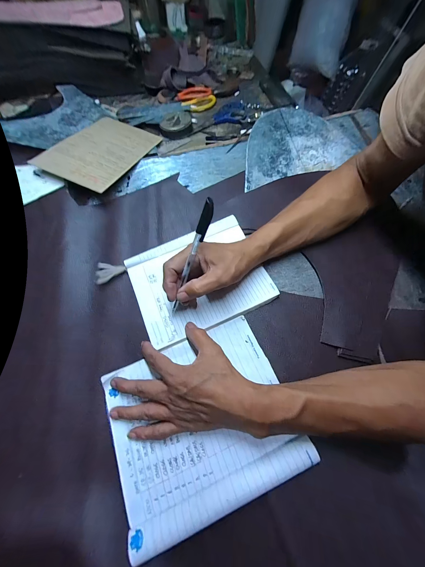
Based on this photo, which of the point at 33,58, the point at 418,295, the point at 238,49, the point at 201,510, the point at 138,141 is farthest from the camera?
the point at 238,49

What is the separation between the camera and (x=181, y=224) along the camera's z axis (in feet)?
1.296

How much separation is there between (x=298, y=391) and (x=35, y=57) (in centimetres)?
92.4

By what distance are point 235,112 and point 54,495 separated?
30.05 inches

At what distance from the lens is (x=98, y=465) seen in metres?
0.251

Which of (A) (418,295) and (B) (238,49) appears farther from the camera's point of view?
(B) (238,49)

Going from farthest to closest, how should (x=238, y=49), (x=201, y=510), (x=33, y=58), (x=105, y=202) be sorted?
1. (x=238, y=49)
2. (x=33, y=58)
3. (x=105, y=202)
4. (x=201, y=510)

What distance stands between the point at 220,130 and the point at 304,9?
148.2 cm

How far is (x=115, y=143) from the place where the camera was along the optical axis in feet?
1.528

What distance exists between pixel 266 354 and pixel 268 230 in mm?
174

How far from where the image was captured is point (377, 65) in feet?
3.954

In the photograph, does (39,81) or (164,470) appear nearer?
(164,470)

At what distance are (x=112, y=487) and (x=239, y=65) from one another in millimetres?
1040

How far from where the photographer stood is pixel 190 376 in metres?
0.243

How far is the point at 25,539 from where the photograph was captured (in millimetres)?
224

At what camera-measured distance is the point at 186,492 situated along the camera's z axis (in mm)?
235

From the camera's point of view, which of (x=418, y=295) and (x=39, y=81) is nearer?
(x=418, y=295)

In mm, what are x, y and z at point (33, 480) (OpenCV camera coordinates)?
(-198, 218, 242)

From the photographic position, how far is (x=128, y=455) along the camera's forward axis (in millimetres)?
252

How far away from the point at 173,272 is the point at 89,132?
42.4 cm

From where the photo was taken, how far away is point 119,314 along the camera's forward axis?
12.74 inches

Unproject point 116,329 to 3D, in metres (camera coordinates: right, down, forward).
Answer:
(-0.138, 0.067, 0.316)

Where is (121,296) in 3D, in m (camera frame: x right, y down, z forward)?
(-0.140, 0.020, 0.336)
